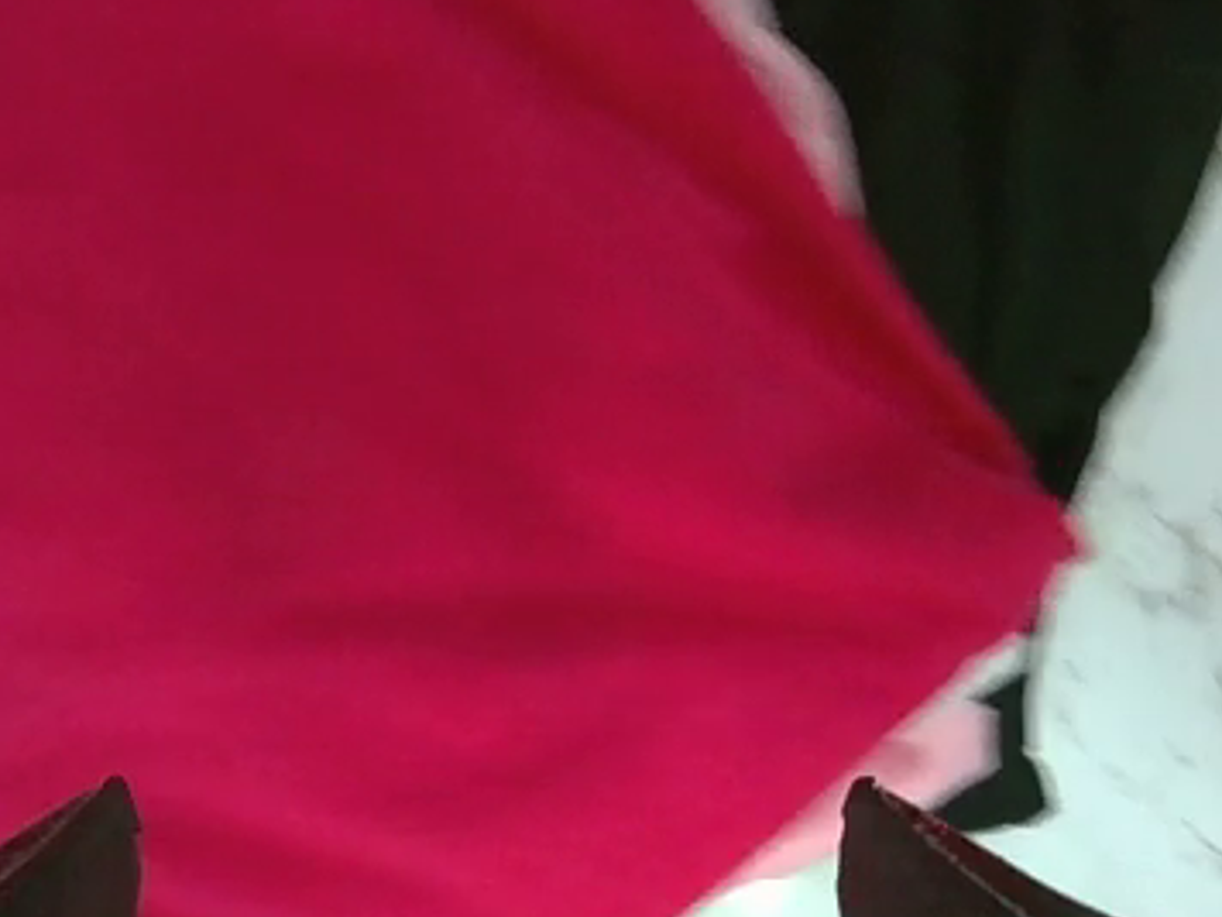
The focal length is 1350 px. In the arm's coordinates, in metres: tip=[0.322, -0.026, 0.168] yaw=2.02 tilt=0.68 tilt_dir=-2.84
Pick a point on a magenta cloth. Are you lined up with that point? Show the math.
Magenta cloth: at (200, 303)
Going straight down, the gripper lands at: (437, 678)
Error right in the image ~ -0.036 m
Error up in the image ~ 0.061 m
Image right, in the arm's axes = (cos(yaw), sin(yaw)) = (cos(2.02), sin(2.02)) = (-0.434, 0.901)
Image up, in the arm's axes = (-sin(yaw), cos(yaw)) = (-0.901, -0.434)
Move = error right * image right + error up * image up = -0.036 * (-0.434, 0.901) + 0.061 * (-0.901, -0.434) = (-0.039, -0.059) m
Goal = tip + move = (0.322, -0.026) + (-0.039, -0.059) = (0.283, -0.085) m
Distance to move = sqrt((-0.039)**2 + (-0.059)**2) = 0.071 m
Lined up (within 0.02 m)? 0.071 >= 0.02, so no
